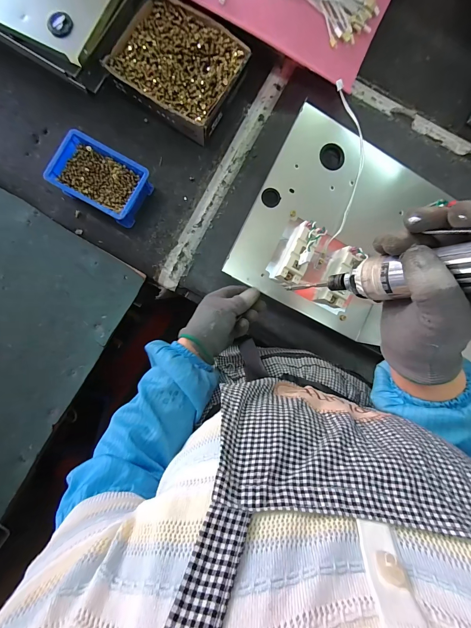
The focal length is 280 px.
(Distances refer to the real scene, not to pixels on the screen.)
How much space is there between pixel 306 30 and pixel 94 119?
0.427m

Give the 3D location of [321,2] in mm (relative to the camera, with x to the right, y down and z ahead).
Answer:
(159, -575, 524)

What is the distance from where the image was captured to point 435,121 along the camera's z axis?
57.1 centimetres

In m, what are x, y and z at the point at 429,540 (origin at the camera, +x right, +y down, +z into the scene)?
(0.113, 0.131, 0.165)

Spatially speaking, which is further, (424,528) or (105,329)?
(105,329)

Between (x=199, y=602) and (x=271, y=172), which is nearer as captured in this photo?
(x=199, y=602)

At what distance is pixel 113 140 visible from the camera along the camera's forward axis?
53.8cm

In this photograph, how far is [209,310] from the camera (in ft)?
1.330

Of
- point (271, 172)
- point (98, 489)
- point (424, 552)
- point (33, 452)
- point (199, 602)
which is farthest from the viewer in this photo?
point (33, 452)

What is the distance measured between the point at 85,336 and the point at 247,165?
1.432 ft

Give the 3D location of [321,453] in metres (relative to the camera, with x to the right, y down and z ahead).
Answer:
(0.061, 0.098, 0.200)

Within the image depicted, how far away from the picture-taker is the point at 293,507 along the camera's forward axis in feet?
0.559

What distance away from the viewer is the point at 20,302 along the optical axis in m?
0.518

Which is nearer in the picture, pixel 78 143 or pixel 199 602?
pixel 199 602

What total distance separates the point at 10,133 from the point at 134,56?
0.270 metres

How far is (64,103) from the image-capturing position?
53.8cm

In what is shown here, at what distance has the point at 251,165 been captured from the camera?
0.539 metres

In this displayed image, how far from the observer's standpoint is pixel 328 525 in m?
0.166

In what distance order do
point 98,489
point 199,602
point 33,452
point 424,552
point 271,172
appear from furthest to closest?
point 33,452 > point 271,172 > point 98,489 > point 424,552 > point 199,602

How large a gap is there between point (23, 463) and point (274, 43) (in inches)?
34.42

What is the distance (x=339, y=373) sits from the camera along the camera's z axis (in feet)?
1.296

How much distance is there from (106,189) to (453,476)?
0.589 m

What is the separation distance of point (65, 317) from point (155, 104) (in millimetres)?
409
